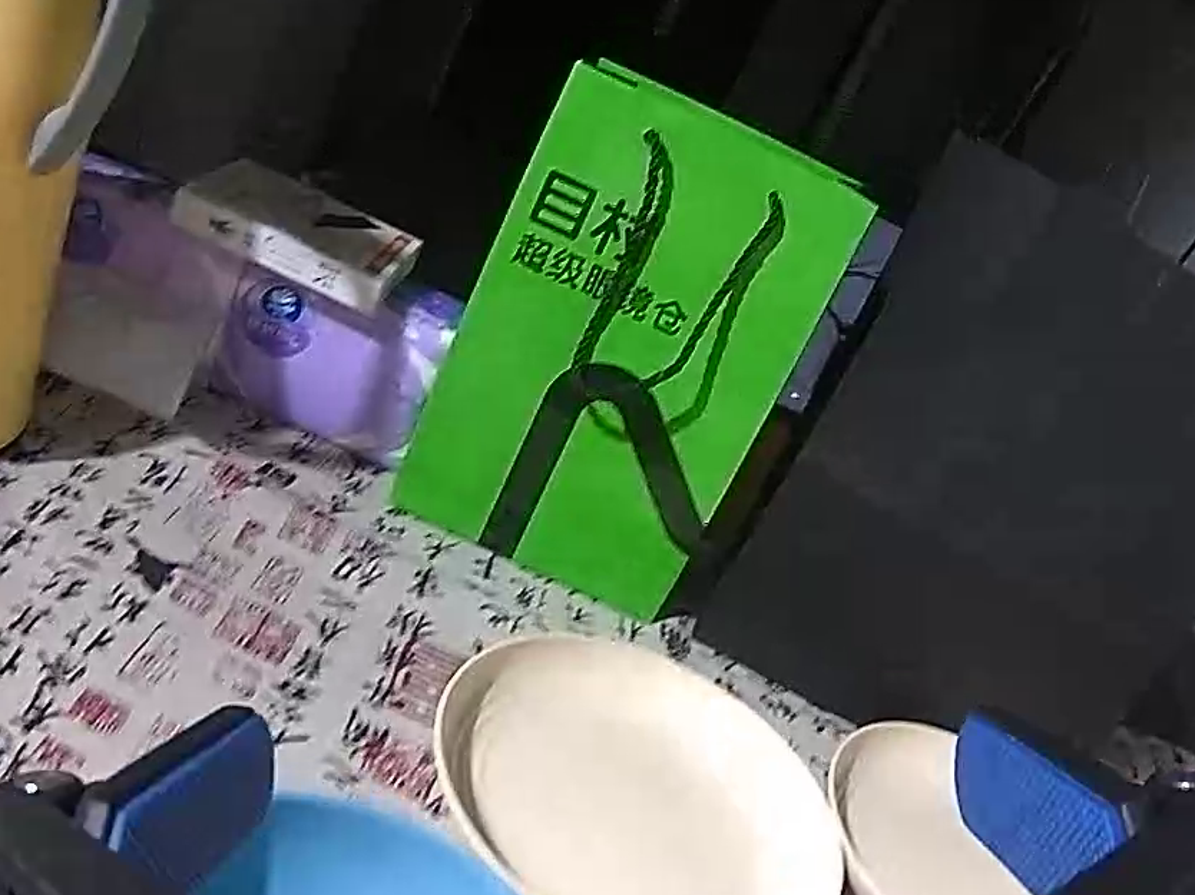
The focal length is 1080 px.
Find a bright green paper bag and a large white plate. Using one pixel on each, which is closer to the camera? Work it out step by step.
Bright green paper bag: at (665, 264), depth ≈ 55.1 cm
Large white plate: at (618, 788), depth ≈ 48.9 cm
Compare the depths: 48.9 < 55.1
Answer: large white plate
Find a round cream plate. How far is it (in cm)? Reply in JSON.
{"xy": [927, 878], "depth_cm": 52.4}
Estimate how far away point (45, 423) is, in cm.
52.1
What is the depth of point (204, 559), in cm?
49.6
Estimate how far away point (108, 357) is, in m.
0.558
